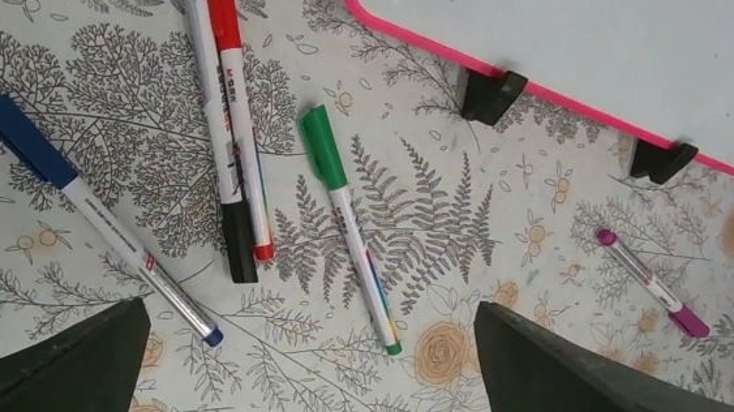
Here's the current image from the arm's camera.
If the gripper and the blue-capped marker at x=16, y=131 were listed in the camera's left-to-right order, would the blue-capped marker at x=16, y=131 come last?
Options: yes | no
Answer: no
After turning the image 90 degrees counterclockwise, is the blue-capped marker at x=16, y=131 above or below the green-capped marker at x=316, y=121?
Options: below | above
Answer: below
